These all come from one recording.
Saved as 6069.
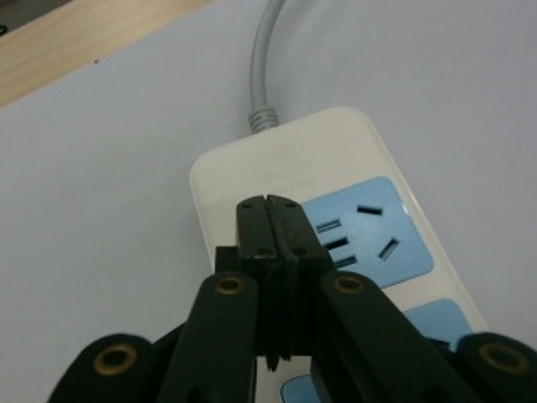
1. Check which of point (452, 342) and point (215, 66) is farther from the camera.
Point (215, 66)
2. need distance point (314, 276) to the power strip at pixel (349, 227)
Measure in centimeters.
4.5 cm
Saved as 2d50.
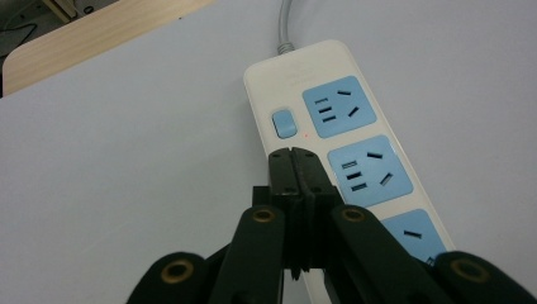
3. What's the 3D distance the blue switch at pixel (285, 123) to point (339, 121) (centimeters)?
3.0 cm
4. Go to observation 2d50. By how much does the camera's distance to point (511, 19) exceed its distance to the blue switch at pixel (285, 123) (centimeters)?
4.4 cm
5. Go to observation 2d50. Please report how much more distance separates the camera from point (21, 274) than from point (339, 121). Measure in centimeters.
2.4 cm
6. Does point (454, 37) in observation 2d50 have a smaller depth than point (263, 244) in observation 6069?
No
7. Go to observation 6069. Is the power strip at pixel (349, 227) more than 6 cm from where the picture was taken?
Yes
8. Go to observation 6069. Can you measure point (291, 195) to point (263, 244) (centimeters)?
4.7 cm
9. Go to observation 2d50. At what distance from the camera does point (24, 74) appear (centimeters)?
29.4 cm
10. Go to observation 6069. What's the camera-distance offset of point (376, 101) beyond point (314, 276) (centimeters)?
9.6 cm
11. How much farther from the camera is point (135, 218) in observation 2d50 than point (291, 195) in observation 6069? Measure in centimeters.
5.6 cm
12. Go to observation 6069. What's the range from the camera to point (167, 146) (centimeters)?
17.7 cm
